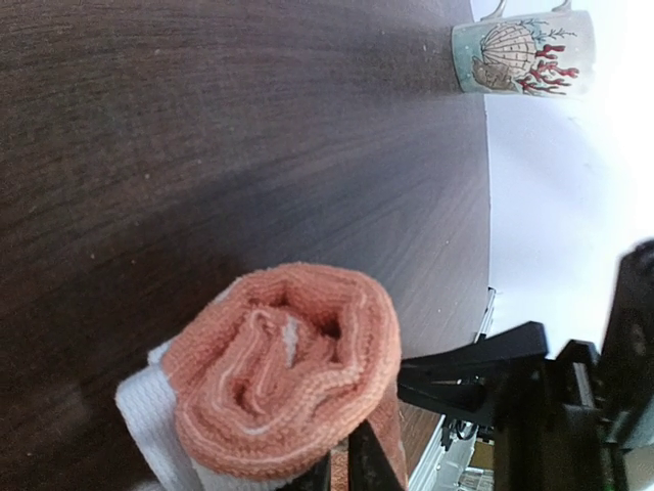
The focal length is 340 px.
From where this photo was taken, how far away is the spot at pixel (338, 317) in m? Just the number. 0.091
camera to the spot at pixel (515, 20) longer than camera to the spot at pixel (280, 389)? yes
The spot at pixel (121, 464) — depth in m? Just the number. 0.069
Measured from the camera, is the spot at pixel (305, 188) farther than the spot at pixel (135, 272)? yes
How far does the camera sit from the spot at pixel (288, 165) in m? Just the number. 0.116
